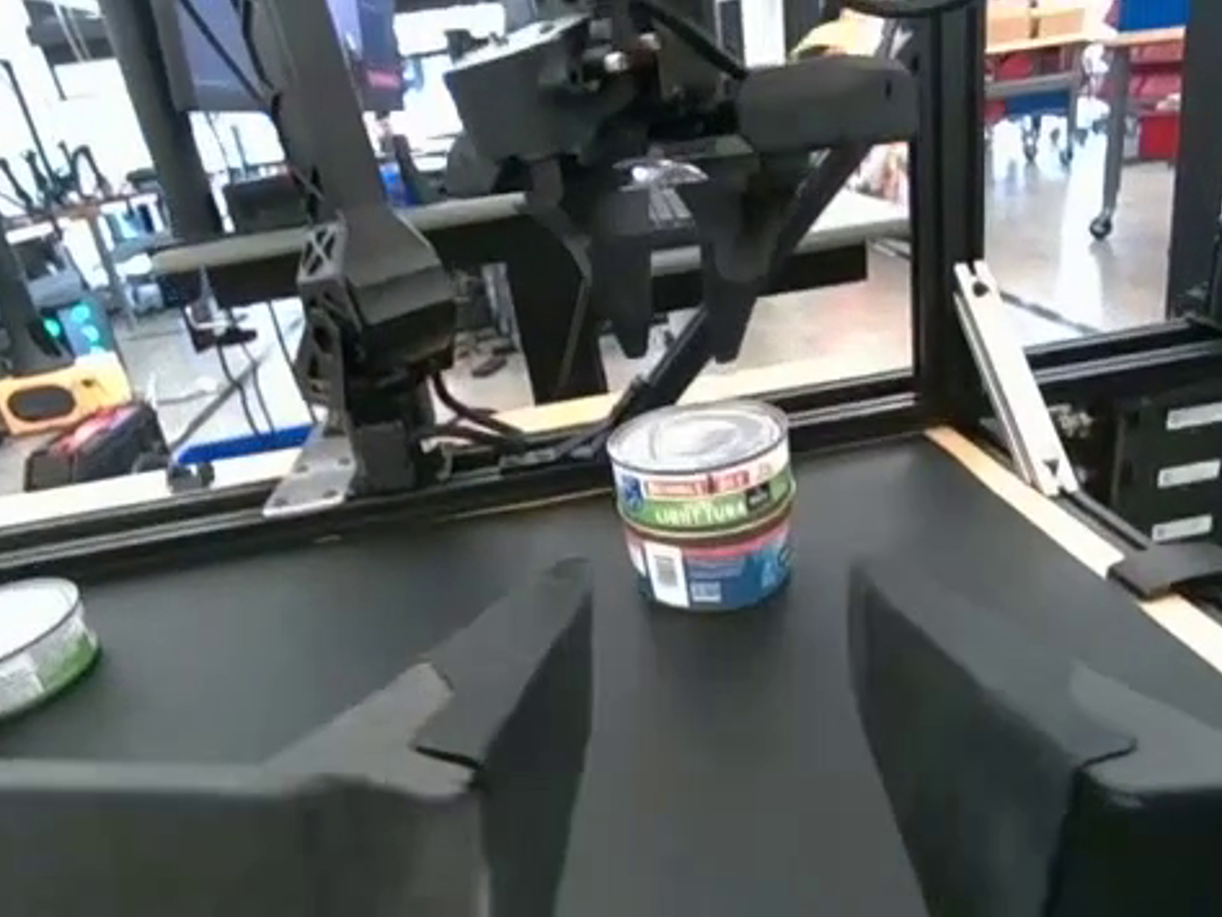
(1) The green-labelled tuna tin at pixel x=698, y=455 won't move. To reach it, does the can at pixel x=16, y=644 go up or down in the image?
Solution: up
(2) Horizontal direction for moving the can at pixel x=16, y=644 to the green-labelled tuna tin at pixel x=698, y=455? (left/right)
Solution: right
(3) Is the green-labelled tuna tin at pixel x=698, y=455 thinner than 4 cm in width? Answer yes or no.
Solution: no
